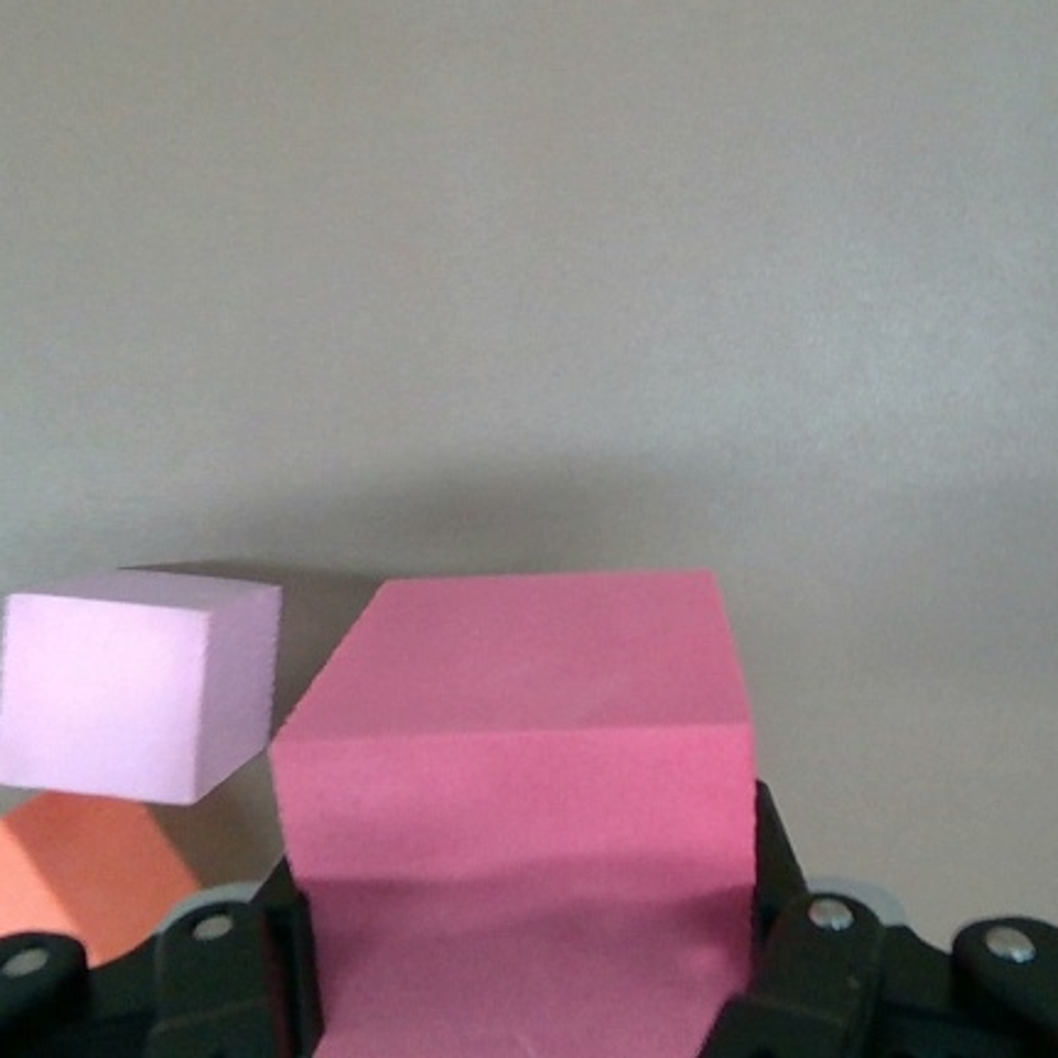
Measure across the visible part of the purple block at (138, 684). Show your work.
Physical span ~ 8.2 cm
Opposite edges: (2, 672), (271, 697)
Span in pixels = sqrt((271 - 2)**2 + (697 - 672)**2) = 270 px
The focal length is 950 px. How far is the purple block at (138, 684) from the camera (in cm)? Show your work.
Distance from the camera = focal length * physical span / span in pixels = 950 * 8.2 / 270 = 28.9 cm
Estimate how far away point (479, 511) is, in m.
0.337
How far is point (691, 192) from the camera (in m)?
0.330
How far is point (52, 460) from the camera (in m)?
0.344
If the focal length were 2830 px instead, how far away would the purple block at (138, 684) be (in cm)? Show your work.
Distance from the camera = focal length * physical span / span in pixels = 2830 * 8.2 / 270 = 85.9 cm
